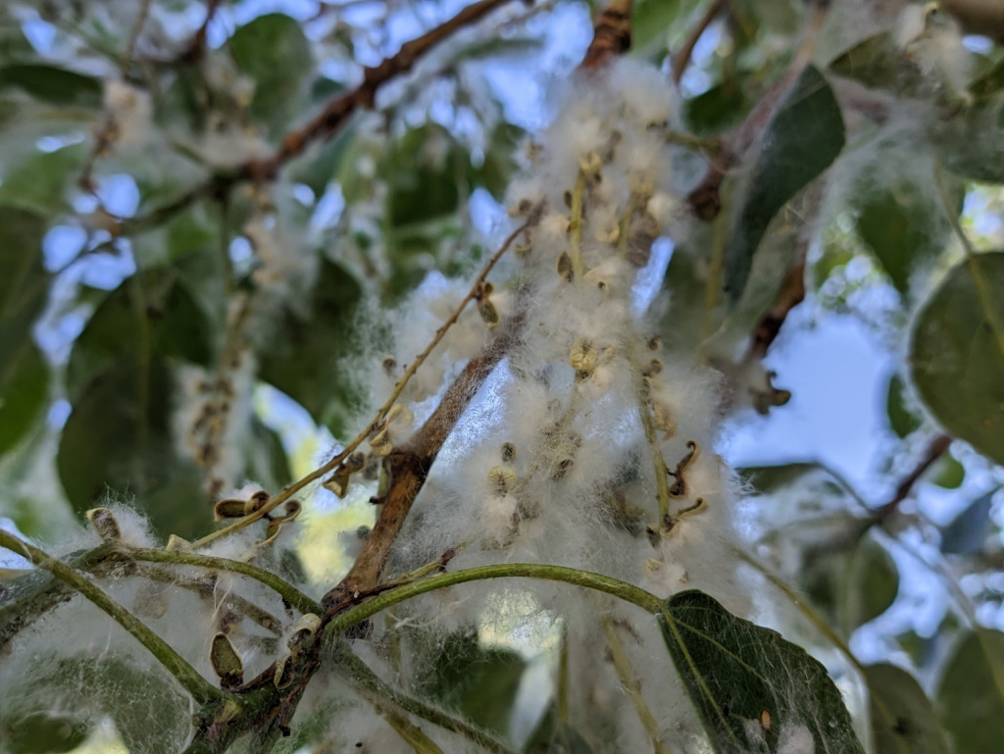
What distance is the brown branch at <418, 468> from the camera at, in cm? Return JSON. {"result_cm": 21}
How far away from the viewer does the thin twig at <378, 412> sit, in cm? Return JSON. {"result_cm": 22}
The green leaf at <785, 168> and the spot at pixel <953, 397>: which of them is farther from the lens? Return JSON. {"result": "spot at pixel <953, 397>"}
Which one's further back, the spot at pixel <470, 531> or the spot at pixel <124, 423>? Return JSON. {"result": "spot at pixel <124, 423>"}
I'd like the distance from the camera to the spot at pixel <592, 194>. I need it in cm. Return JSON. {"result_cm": 26}
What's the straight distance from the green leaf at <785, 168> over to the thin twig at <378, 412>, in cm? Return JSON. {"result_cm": 11}
